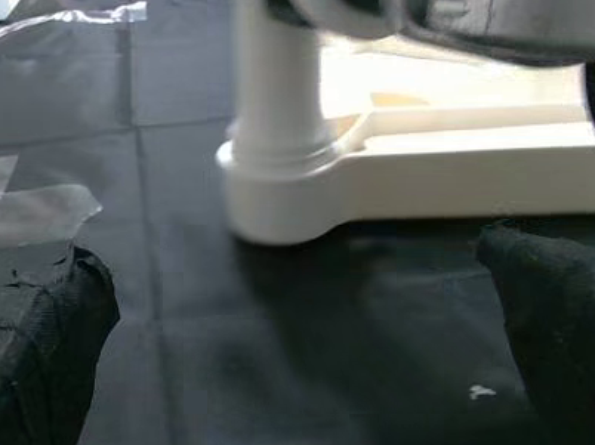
Operator: Please report the distance between the lens and the surface at (x=15, y=21). (in mm)
Robot: Close to 693 mm.
Operator: If you measured straight from the surface at (x=15, y=21) to the surface at (x=215, y=265) with a ruler, what would you get? (in mm)
Robot: They're about 578 mm apart.
Operator: what is distance of the surface at (x=65, y=333) to the camera
(in mm)
Robot: Maybe 80 mm.
Operator: The surface at (x=93, y=296) is how far from the camera? (in mm)
Robot: Depth: 93 mm.
Operator: I'm trying to tell which is farther from the camera, the surface at (x=511, y=327) or the surface at (x=215, y=265).
Robot: My answer is the surface at (x=215, y=265).
Operator: Is the surface at (x=351, y=299) less than 500 mm out from the lens?
Robot: yep
